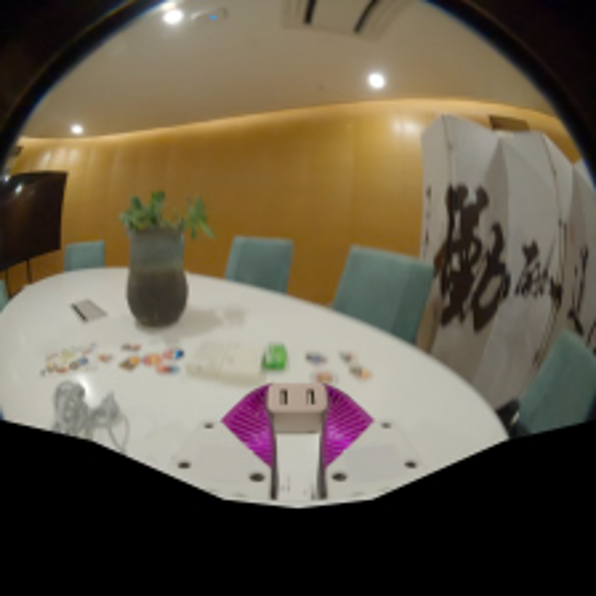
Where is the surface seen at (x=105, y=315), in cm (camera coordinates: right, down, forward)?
(-67.0, 6.3, 59.0)

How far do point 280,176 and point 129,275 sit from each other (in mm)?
2468

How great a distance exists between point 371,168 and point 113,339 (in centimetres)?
250.7

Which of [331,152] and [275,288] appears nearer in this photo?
[275,288]

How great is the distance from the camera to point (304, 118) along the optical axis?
224.8 cm

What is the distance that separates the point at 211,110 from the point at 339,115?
1.54m

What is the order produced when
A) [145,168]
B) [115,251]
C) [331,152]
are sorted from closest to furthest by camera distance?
[331,152] < [145,168] < [115,251]

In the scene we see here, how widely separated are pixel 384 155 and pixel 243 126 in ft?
6.25

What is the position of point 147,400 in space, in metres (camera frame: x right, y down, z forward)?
(-0.263, 0.180, 0.312)

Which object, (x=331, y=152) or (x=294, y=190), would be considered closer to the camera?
(x=331, y=152)

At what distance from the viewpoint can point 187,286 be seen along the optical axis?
637 millimetres

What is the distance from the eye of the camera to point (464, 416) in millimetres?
310

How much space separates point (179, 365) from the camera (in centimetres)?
43.2

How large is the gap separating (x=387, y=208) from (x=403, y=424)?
2.19 metres

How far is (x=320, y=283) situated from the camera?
2.62 metres

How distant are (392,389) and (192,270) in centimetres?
314.2

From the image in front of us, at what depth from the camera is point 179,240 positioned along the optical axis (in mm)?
581

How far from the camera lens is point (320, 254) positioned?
2.55 metres

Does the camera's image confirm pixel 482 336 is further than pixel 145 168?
No

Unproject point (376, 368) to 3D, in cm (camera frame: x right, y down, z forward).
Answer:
(17.8, 16.3, 49.5)

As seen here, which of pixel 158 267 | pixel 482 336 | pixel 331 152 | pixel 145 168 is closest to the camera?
pixel 158 267

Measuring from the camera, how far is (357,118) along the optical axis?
6.562ft

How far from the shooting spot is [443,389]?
401 millimetres
